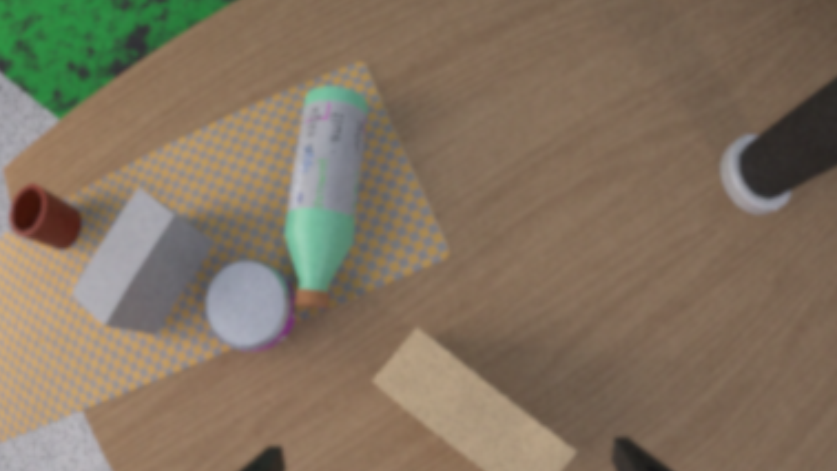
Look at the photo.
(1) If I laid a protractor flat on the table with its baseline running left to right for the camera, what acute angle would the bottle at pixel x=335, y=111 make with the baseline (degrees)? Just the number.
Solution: 86
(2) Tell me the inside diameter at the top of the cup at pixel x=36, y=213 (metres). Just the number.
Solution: 0.047
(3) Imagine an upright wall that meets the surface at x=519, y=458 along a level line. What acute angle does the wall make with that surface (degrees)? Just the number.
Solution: 90
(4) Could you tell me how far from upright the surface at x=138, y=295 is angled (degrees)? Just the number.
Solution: 1
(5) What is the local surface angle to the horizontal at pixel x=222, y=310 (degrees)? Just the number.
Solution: 0
